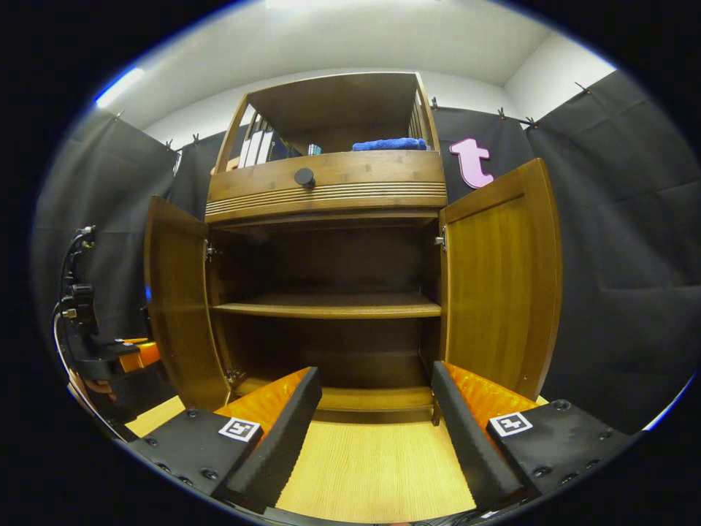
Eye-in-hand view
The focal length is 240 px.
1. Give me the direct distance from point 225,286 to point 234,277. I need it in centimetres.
roughly 5.4 centimetres
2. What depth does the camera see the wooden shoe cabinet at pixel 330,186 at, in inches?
roughly 18.6 inches
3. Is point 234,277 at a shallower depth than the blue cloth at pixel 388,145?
no
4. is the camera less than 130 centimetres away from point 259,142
yes
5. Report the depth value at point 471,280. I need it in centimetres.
roughly 33.2 centimetres
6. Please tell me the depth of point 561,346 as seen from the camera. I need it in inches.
roughly 25.8 inches
